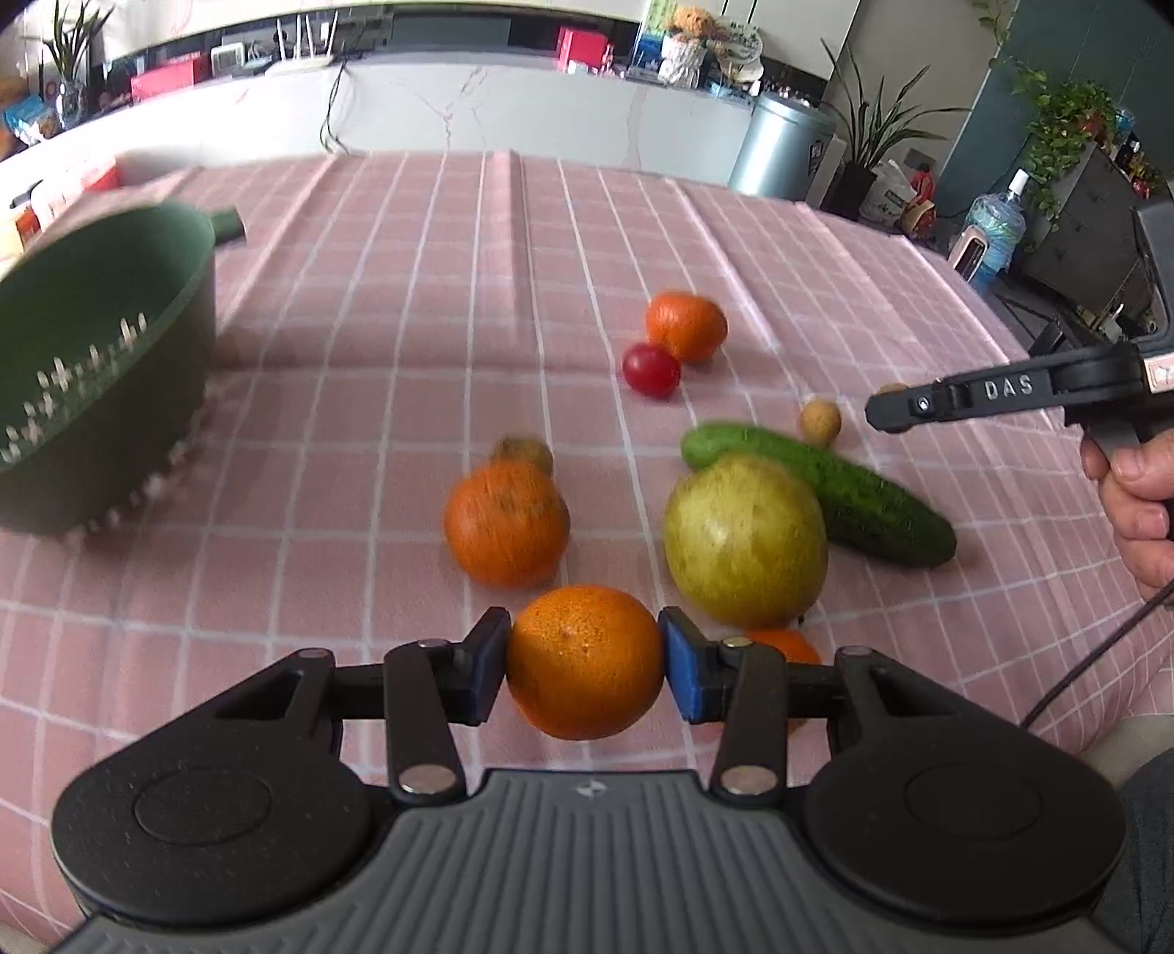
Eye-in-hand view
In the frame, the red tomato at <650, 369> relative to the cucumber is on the left.
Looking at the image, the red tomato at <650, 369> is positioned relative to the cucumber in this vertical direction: up.
